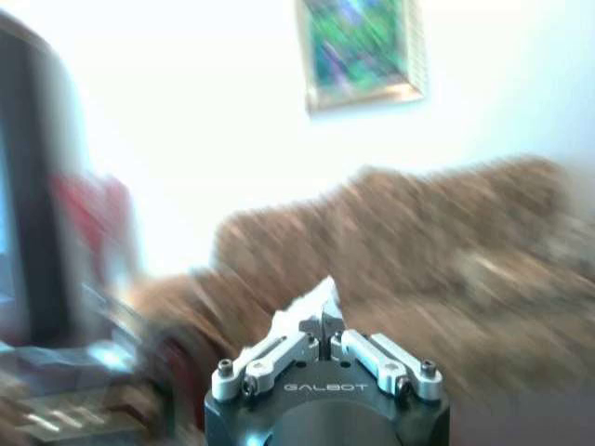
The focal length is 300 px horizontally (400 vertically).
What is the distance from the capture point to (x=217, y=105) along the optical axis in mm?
1205

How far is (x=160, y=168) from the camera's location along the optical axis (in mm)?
1247

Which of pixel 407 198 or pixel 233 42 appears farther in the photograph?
pixel 233 42

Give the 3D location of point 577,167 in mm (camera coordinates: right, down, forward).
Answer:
(1039, -168, 1136)

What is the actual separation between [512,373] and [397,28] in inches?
36.59

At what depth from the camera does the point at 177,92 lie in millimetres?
1216

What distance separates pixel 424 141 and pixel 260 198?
0.65 meters

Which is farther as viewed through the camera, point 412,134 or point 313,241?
point 412,134

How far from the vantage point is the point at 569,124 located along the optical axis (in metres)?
1.12

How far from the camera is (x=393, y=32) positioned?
3.668 feet

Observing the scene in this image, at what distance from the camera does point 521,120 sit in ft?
3.69

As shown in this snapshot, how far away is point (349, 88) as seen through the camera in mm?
1138

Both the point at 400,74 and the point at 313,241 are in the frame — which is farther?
the point at 400,74

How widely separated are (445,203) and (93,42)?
1442 millimetres

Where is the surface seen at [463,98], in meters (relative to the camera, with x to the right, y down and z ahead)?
(0.604, -0.363, 1.126)

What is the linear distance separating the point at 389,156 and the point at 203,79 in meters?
0.77

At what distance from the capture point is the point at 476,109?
3.692 ft

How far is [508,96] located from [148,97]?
4.600 ft

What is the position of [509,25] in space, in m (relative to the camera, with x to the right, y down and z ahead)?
(0.762, -0.557, 1.108)

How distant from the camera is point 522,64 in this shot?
1116 mm

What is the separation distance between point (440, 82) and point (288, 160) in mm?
609
